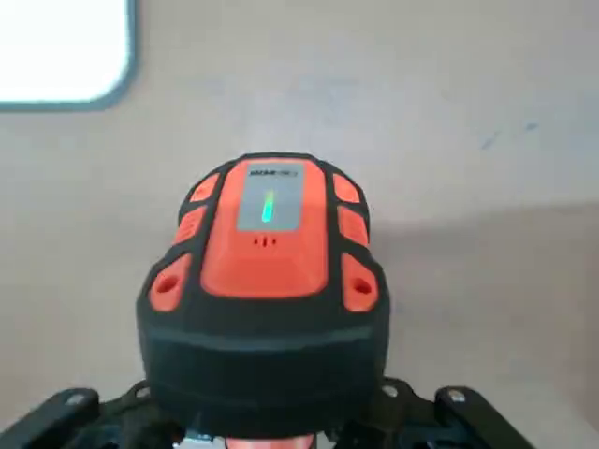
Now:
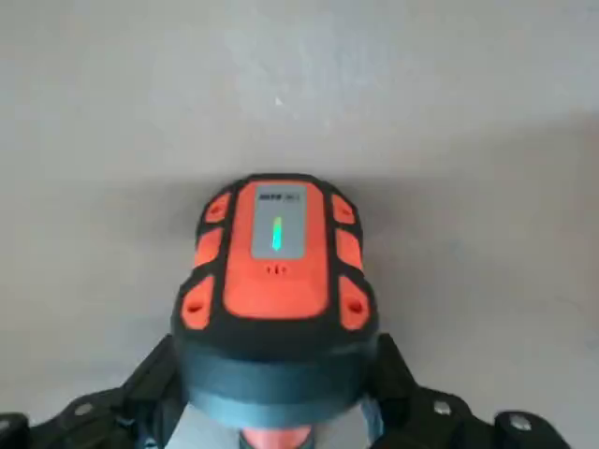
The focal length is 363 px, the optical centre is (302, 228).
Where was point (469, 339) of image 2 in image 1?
[405, 364]
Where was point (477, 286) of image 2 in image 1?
[409, 326]
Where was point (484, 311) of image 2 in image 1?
[415, 345]
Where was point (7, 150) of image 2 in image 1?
[104, 224]
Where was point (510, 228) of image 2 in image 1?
[431, 286]
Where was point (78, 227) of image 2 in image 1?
[141, 274]
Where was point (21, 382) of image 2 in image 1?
[93, 378]
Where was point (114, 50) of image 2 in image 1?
[174, 167]
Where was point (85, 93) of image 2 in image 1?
[154, 192]
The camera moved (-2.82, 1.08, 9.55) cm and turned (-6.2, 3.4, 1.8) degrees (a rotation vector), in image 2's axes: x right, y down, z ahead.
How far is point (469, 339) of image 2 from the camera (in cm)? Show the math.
Match in image 1: (405, 364)
Lens distortion: small
Without the rotation = (405, 364) rotated by (6.2, -3.4, -1.8) degrees = (383, 316)
Parallax in x = 383 - 469 = -86 px
Pixels from centre = 383 - 302 = 81 px
Depth = (focal length * move right - pixels from centre * move ahead) / parallax = (363 * (-2.82) - 81 * 9.55) / (-86) = (-1023.66 - 773.55) / (-86) = -1797.21 / (-86) = 20.9 cm
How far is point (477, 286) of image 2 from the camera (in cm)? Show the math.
Match in image 1: (409, 326)
Lens distortion: small
Without the rotation = (409, 326) rotated by (6.2, -3.4, -1.8) degrees = (386, 281)
Parallax in x = 386 - 477 = -91 px
Pixels from centre = 386 - 302 = 84 px
Depth = (focal length * move right - pixels from centre * move ahead) / parallax = (363 * (-2.82) - 84 * 9.55) / (-91) = (-1023.66 - 802.2) / (-91) = -1825.86 / (-91) = 20.1 cm
